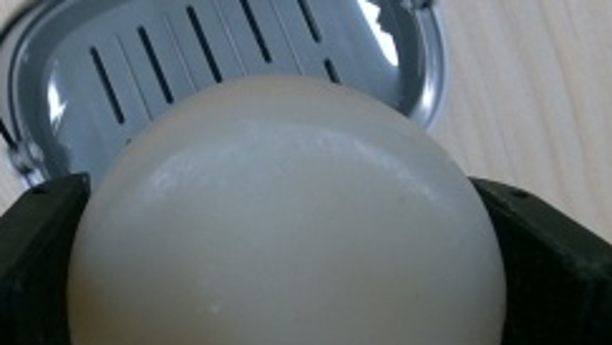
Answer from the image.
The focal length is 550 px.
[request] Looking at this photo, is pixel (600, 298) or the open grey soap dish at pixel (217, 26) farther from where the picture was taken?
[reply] The open grey soap dish at pixel (217, 26) is further away.
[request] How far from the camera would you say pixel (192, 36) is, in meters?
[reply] Somewhere near 0.192 m.
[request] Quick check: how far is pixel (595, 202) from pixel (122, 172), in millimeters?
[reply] Just about 227 mm.
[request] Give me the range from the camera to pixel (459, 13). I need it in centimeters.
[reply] Looks like 21.6 cm.
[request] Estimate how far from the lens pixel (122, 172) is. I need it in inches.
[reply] Roughly 2.9 in.
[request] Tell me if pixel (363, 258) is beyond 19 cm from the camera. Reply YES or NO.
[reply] NO
